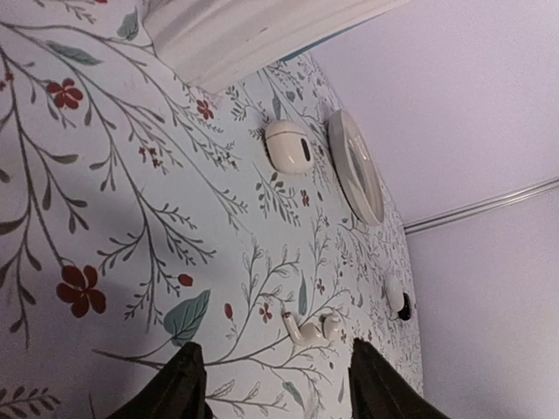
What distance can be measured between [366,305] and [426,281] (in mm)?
628

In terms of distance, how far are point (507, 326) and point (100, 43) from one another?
39.44 inches

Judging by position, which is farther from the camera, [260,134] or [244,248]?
[260,134]

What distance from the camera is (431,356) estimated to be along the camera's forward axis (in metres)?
0.717

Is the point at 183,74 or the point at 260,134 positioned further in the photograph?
the point at 260,134

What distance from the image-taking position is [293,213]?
0.238 meters

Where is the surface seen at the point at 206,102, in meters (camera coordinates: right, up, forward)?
(-0.044, 0.065, 0.176)

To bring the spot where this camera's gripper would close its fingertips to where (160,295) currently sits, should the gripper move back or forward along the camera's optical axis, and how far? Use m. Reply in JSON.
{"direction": "forward", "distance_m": 0.018}

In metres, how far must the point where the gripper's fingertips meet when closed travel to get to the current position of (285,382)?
0.090

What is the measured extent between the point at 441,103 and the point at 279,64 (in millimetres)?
410

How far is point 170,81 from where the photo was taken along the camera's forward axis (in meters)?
0.151

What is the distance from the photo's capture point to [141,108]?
0.128 meters

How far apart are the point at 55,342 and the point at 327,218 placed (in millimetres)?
265

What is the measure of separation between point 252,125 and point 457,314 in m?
0.851

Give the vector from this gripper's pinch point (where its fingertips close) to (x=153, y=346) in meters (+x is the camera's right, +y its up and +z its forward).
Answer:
(-0.048, -0.003, 0.006)

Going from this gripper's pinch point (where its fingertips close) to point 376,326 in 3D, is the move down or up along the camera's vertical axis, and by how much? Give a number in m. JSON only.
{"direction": "down", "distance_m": 0.113}

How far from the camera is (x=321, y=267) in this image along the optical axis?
257 mm

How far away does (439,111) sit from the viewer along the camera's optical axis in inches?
21.82

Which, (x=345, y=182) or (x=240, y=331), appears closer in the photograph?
(x=240, y=331)

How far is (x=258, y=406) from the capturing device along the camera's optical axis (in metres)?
0.137

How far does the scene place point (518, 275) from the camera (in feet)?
2.209

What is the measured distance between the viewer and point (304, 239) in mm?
240

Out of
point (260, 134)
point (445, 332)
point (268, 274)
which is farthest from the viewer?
point (445, 332)

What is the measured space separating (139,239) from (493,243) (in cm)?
99.2

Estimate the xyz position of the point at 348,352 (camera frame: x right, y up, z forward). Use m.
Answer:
(0.069, -0.142, 0.258)

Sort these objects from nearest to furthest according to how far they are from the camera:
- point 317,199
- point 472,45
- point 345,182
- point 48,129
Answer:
1. point 48,129
2. point 317,199
3. point 345,182
4. point 472,45

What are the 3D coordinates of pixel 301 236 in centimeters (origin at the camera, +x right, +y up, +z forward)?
(2.0, -2.5, 23.8)
